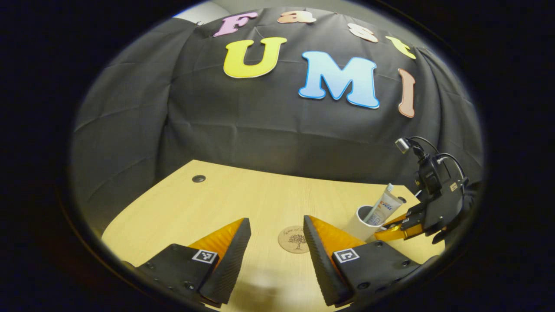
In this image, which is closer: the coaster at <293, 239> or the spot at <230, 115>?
Should be the coaster at <293, 239>.
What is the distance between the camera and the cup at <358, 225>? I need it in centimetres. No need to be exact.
That's 25 centimetres.
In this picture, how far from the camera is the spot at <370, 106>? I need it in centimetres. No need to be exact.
Maybe 53 centimetres.
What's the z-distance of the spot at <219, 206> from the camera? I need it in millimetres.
Approximately 370 millimetres.
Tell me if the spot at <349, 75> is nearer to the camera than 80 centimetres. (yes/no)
yes
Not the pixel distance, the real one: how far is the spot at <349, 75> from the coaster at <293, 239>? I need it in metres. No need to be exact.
Looks like 0.81 metres.
